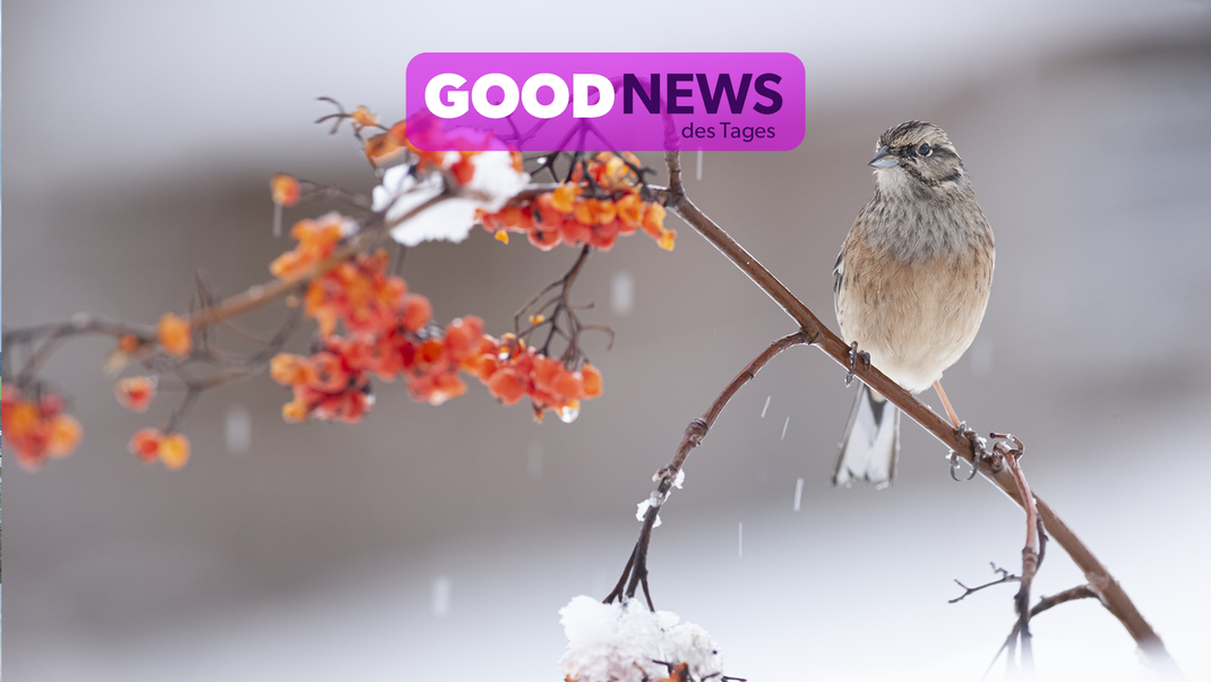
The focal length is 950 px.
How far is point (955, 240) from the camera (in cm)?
47.1
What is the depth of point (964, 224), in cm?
47.5
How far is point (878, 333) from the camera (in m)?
0.485
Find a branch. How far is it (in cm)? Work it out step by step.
Pixel: (916, 414)
Edges: (664, 159), (1174, 664)
Size in pixels = sqrt((1174 - 664)**2 + (664 - 159)**2) = 718 px
Real size ~ 24.8 cm
Distance = focal length * real size / size in pixels = 950 * 24.8 / 718 = 32.8 cm
